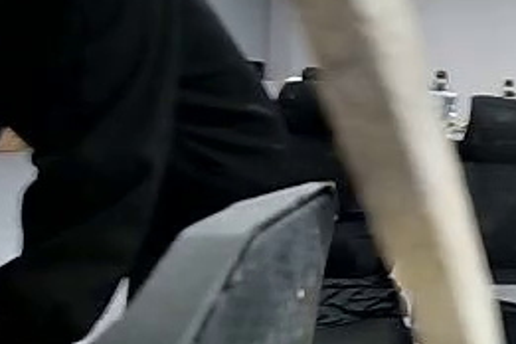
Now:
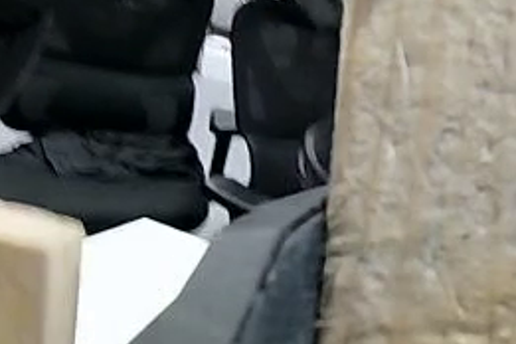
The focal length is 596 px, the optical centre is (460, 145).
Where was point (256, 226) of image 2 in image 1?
on the gripper
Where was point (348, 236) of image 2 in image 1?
moved
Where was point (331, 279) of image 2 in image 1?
moved
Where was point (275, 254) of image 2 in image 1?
on the gripper
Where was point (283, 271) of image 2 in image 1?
on the gripper
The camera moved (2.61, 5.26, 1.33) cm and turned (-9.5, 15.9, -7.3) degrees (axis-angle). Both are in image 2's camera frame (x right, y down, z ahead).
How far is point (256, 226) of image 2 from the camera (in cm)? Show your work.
Same point in image 1: it moves with the camera, so can't triangulate
Estimated depth ~ 7.6 cm
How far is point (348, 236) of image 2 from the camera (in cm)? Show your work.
Same point in image 1: it moved, so can't triangulate
Estimated depth ~ 7.9 cm
